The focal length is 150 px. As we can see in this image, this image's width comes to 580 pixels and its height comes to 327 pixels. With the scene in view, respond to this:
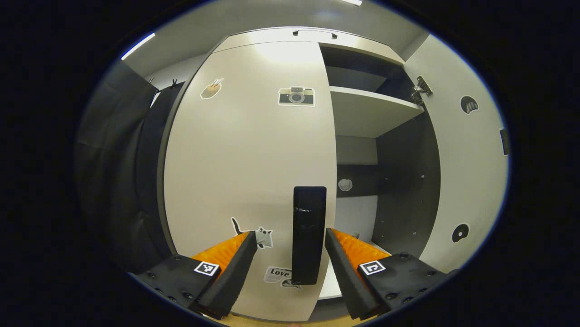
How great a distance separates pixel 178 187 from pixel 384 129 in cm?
52.5

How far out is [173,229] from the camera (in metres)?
0.16

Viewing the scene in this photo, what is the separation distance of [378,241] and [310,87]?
21.93 inches

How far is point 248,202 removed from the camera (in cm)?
16.0

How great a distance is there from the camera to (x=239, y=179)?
0.16m

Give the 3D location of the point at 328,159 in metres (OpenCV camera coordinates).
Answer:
(0.046, -0.008, 0.164)

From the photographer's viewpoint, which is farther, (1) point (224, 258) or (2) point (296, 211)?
(2) point (296, 211)

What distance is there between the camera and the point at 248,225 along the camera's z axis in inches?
6.18

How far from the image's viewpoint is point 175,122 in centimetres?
18.0

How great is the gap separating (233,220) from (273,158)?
3.92 inches

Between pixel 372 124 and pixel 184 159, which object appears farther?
pixel 372 124

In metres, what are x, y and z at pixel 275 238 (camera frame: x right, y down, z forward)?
(-0.017, 0.099, 0.154)

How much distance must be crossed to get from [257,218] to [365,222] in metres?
0.47

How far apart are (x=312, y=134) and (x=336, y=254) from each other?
145 mm

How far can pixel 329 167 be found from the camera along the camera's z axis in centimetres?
16.2

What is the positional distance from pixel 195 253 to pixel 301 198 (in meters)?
0.20

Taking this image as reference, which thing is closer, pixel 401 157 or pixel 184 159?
pixel 184 159

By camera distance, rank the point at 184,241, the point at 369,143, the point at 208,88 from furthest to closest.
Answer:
the point at 369,143, the point at 208,88, the point at 184,241

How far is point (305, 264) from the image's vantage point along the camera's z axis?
11.6cm

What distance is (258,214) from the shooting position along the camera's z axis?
15.8 cm

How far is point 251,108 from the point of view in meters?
0.18

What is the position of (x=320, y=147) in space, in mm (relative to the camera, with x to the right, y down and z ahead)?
(36, -24, 166)

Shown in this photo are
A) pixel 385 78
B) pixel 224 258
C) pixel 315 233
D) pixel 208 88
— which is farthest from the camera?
pixel 385 78
